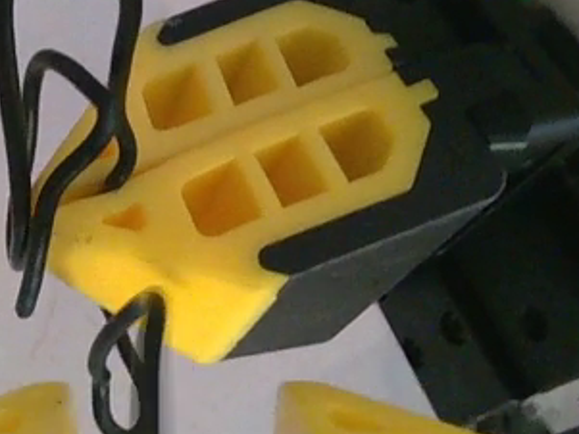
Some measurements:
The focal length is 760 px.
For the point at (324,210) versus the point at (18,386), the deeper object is the point at (18,386).
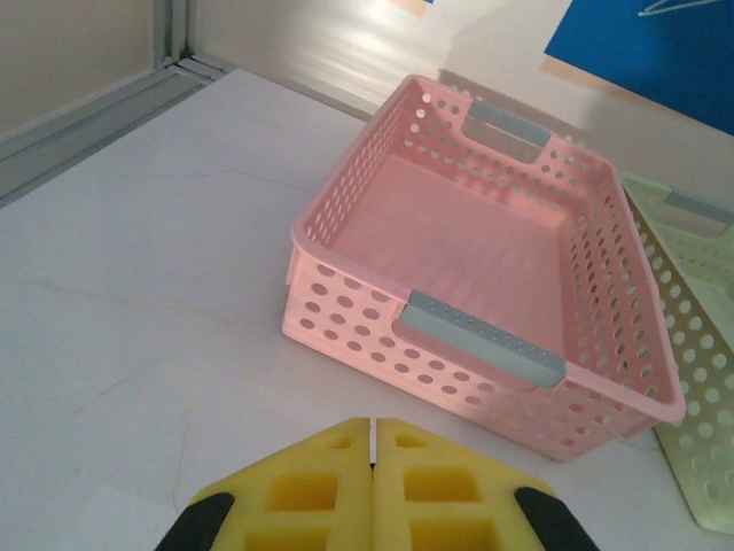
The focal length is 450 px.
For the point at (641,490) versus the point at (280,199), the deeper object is the point at (280,199).
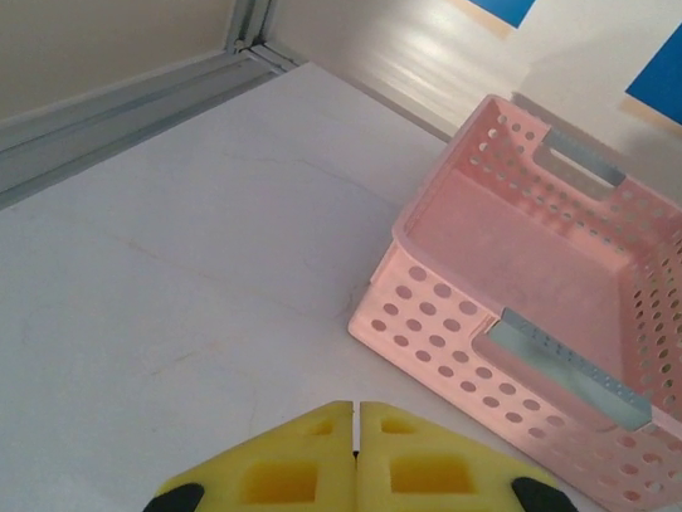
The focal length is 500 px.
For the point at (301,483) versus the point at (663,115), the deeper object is the point at (663,115).
